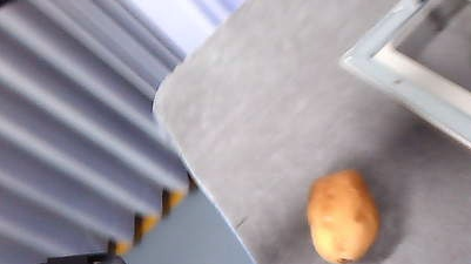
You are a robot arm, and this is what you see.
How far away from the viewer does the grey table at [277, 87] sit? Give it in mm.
675 mm

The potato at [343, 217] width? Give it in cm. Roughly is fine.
6 cm

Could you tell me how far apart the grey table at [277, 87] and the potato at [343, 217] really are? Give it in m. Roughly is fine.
0.27 m

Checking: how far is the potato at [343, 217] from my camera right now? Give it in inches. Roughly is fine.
18 in

